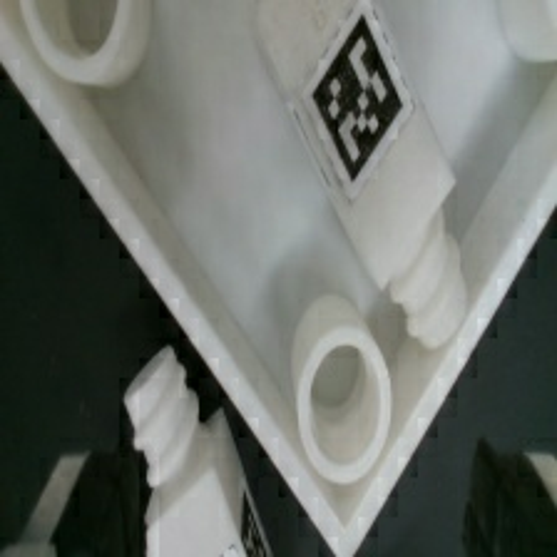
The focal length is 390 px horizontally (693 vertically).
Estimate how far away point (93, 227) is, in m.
0.154
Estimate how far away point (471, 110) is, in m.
0.157
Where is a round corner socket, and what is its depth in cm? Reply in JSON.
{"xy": [349, 399], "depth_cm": 16.0}
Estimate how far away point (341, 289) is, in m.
0.160
